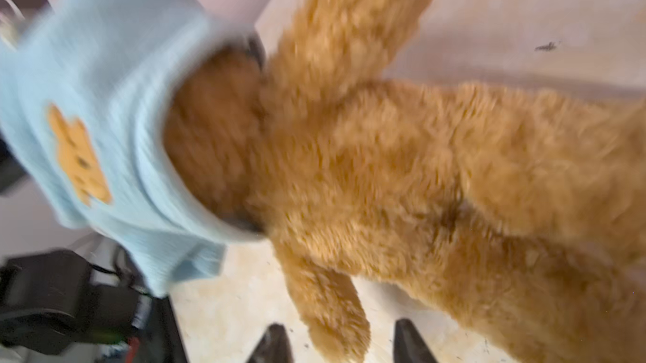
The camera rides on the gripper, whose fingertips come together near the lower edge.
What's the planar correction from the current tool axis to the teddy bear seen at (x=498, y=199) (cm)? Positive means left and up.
[-5, 3]
